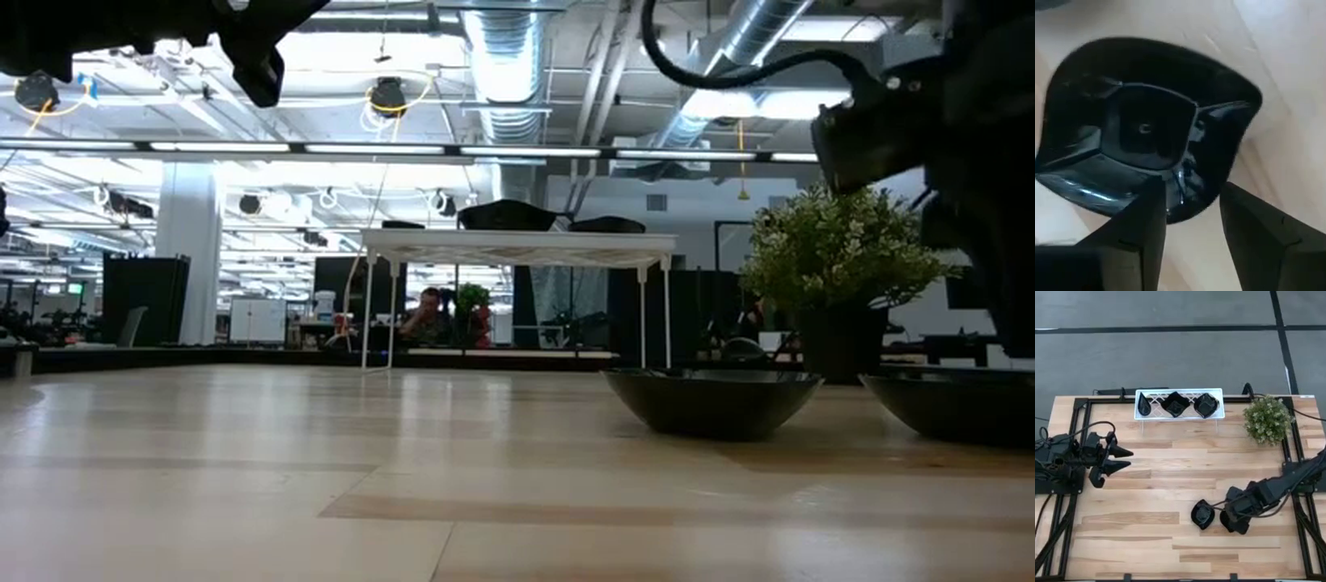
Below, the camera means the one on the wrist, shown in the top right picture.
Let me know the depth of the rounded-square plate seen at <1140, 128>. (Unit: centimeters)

I'd estimate 11.8 cm.

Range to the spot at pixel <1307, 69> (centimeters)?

12.6 cm or so.

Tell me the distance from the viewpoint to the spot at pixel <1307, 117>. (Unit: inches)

Somewhere near 5.2 in.

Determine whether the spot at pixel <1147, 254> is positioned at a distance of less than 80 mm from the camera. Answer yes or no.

yes

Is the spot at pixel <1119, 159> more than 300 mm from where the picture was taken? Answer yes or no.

no

